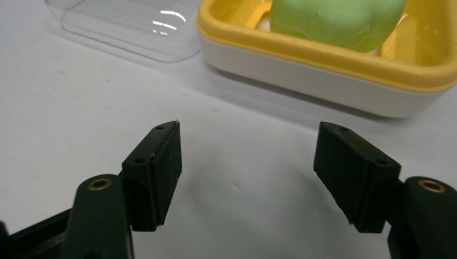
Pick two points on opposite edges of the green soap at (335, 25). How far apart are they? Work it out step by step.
Real span ≈ 6.1 cm
Endpoints: (271, 25), (395, 25)
Apparent span = 395 − 271 = 124 px
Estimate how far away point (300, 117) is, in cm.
12.9
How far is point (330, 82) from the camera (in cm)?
11.3
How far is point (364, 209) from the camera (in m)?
0.069
